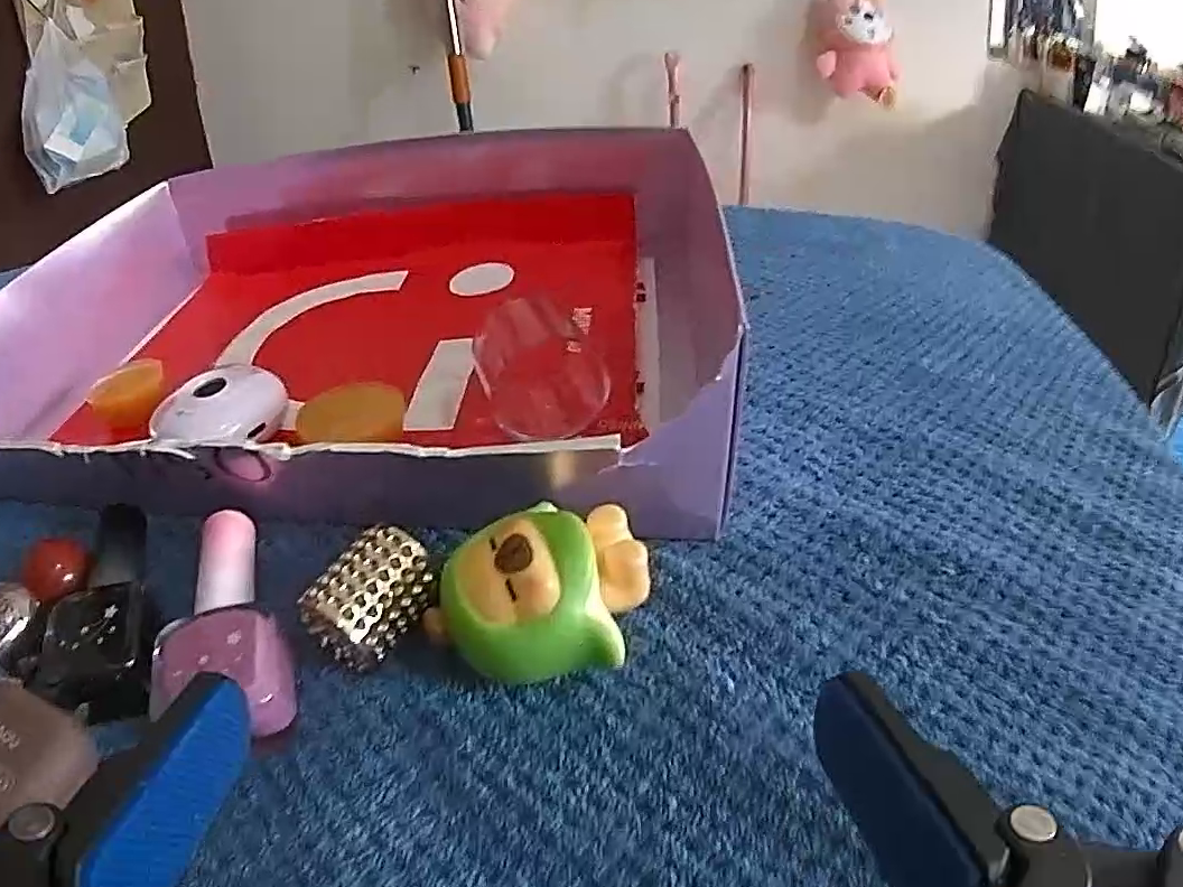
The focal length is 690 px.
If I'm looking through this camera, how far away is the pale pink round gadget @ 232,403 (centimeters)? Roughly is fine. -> 22
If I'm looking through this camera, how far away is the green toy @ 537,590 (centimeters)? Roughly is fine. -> 14
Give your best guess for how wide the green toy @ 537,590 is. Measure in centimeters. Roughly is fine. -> 5
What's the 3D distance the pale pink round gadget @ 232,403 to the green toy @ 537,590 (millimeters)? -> 141
